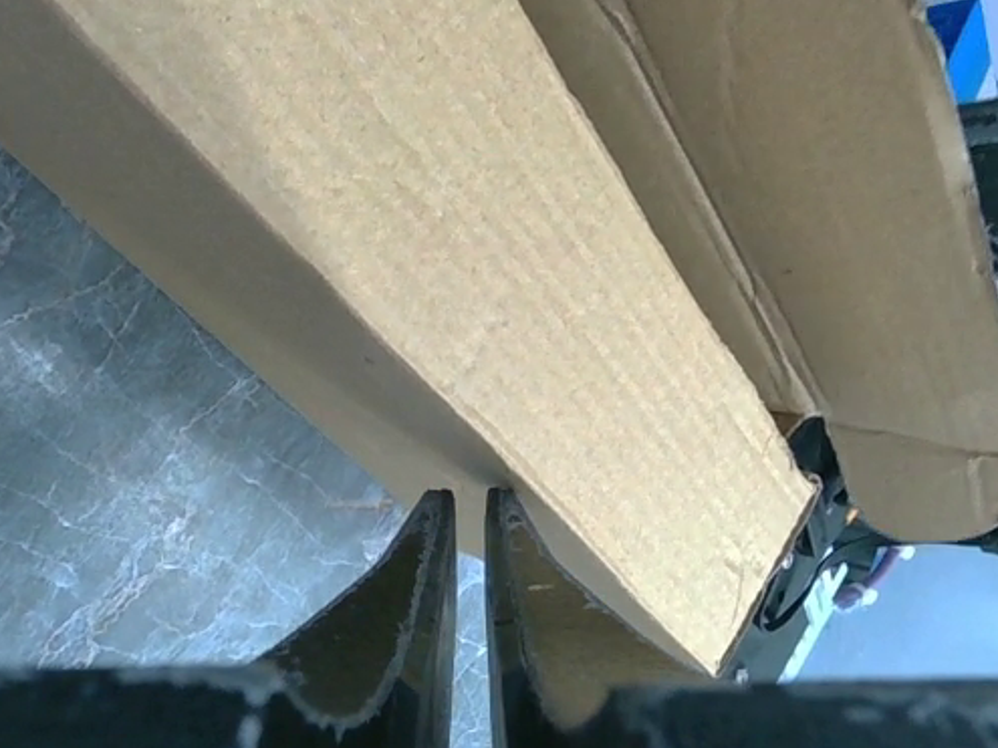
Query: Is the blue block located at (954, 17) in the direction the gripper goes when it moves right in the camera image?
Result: yes
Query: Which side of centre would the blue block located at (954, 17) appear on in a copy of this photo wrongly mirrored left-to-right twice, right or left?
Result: right
